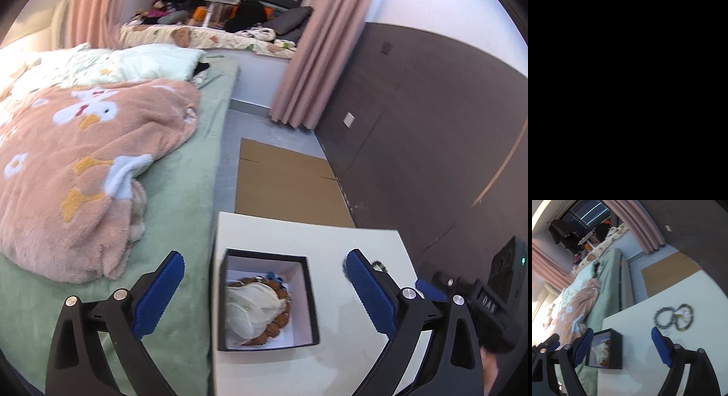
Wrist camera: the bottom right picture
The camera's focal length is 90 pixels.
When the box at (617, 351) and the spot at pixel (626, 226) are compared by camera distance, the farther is the spot at pixel (626, 226).
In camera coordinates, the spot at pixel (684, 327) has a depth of 19.1 centimetres.
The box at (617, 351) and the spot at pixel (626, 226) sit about 166.8 centimetres from each other.
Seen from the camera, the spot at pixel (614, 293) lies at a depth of 62.1 centimetres.
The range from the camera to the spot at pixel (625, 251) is 156.7 centimetres.
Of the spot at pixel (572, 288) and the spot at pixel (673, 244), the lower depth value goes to the spot at pixel (572, 288).
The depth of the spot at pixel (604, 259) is 115.9 centimetres.
